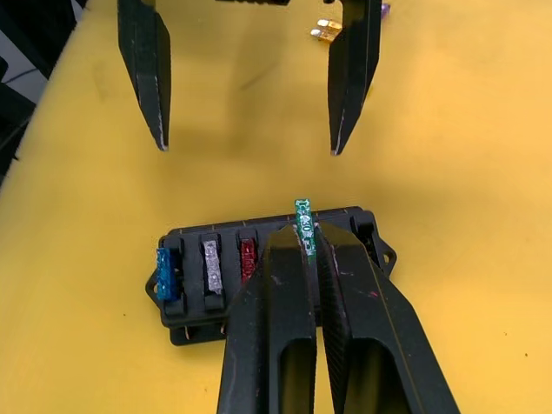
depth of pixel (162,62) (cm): 13
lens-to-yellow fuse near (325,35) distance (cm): 20
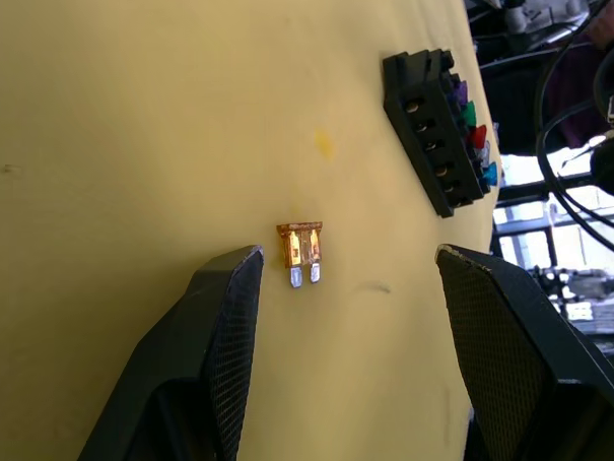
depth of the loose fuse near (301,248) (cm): 11
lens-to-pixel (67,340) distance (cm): 6
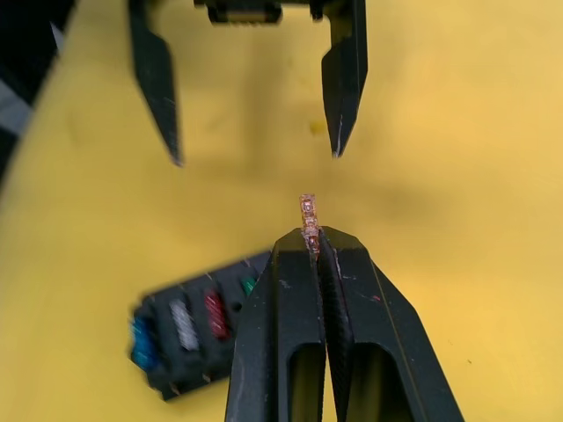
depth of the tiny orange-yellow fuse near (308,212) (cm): 10
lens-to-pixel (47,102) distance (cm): 22
